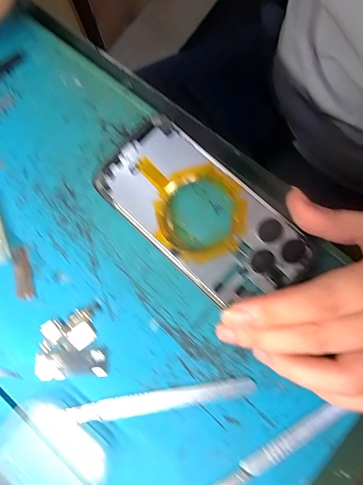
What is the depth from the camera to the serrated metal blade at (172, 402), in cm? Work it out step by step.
Opposite edges: (70, 417), (255, 383)
Actual size across the line of sight ≈ 11.5 cm
Apparent size = √((255 - 70)² + (417 - 383)²) = 188 px
Focal length ≈ 340 px
Distance from the camera = focal length × actual size / apparent size = 340 × 11.5 / 188 = 20.8 cm
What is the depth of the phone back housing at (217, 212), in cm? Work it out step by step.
Opposite edges: (126, 141), (284, 287)
Actual size across the line of sight ≈ 14.2 cm
Apparent size = √((284 - 126)² + (287 - 141)²) = 215 px
Distance from the camera = focal length × actual size / apparent size = 340 × 14.2 / 215 = 22.5 cm
